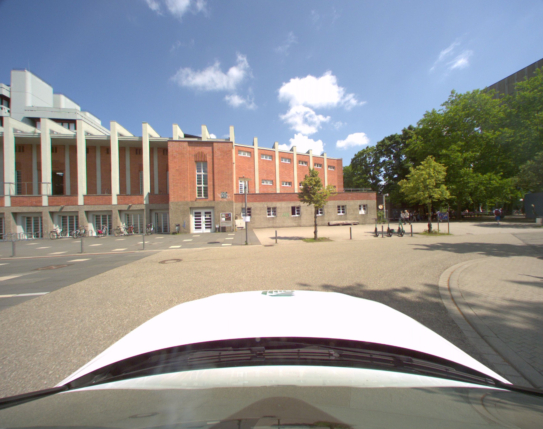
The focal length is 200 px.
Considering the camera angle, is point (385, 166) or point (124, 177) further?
point (385, 166)

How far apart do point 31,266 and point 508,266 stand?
50.4 ft

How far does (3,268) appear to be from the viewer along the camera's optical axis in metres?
7.48

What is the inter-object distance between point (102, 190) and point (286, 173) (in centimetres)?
2195

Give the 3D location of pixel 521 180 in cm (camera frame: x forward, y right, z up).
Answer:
(1964, 2382, 312)

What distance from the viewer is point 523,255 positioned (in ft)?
21.2

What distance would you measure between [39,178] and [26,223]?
5031 millimetres

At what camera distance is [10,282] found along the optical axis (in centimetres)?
532

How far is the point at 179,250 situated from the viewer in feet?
35.2

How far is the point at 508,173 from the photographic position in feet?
84.9

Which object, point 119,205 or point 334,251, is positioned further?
point 119,205

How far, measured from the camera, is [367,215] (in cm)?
2596

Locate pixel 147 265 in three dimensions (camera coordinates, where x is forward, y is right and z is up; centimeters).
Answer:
(692, -435, -175)

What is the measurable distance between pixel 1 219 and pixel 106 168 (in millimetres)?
10868

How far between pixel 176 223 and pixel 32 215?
46.5ft

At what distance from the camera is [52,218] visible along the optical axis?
1984 centimetres

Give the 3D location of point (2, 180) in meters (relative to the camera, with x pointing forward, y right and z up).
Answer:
(21.15, -28.43, 3.39)

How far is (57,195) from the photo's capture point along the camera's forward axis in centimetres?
2344

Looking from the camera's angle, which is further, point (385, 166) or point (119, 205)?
point (385, 166)

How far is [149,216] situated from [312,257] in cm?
1988

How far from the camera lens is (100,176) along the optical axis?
74.2 feet

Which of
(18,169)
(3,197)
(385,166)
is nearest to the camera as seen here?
(3,197)

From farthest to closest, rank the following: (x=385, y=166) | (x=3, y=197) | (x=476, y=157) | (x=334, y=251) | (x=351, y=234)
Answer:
(x=385, y=166) > (x=476, y=157) > (x=3, y=197) > (x=351, y=234) > (x=334, y=251)
